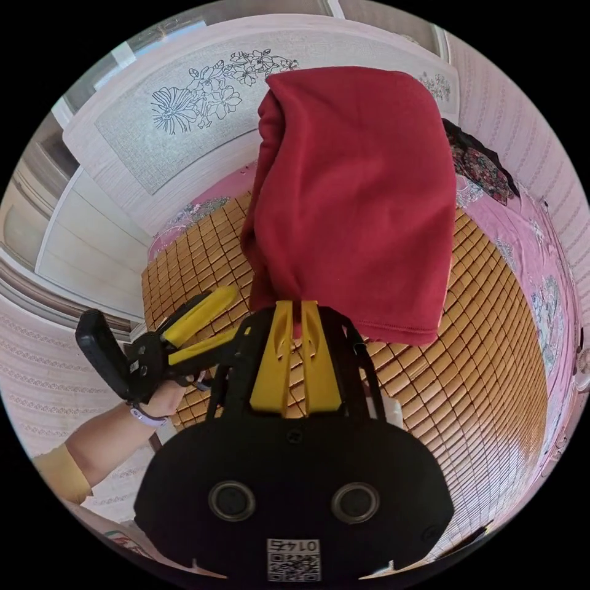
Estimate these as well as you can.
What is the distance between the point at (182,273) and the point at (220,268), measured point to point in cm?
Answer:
Approximately 11.4 centimetres.
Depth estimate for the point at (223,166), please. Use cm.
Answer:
Around 41.3 centimetres.
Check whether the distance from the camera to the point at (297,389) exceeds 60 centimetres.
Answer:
no
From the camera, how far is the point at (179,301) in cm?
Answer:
About 32.4 centimetres from the camera.
